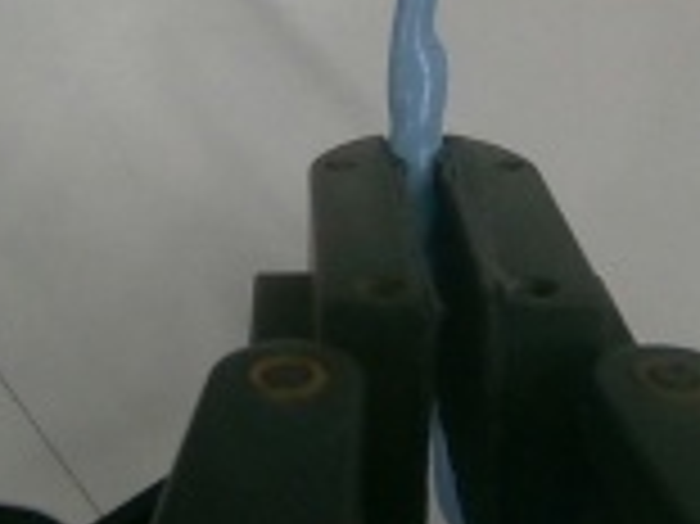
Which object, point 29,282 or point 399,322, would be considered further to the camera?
point 29,282

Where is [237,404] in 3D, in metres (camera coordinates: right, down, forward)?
(-0.008, 0.010, 0.068)

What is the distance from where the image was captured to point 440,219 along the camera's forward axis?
95 mm

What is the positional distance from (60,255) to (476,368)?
0.10 meters

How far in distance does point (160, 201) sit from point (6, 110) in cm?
3.0

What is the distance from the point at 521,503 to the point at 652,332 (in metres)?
0.09

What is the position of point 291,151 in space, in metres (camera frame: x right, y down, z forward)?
(-0.010, -0.018, 0.160)

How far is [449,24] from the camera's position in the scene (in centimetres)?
16.2

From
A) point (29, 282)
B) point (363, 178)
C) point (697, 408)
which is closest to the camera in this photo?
point (697, 408)

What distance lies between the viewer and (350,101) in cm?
16.1

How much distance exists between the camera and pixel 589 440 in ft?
0.23

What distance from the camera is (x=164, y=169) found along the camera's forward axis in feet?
0.52

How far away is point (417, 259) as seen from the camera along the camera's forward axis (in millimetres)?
82

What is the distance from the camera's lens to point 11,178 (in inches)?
6.24

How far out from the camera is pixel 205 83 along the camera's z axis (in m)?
0.16

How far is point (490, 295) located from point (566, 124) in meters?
0.09

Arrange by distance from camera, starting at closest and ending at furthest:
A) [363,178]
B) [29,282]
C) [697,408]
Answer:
[697,408] < [363,178] < [29,282]

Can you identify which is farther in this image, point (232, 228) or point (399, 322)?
point (232, 228)

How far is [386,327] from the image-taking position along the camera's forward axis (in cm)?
7.6

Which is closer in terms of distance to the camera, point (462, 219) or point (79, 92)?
point (462, 219)

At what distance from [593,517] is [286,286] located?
0.03 meters

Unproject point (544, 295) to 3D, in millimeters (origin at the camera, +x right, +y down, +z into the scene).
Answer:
(15, 2, 77)
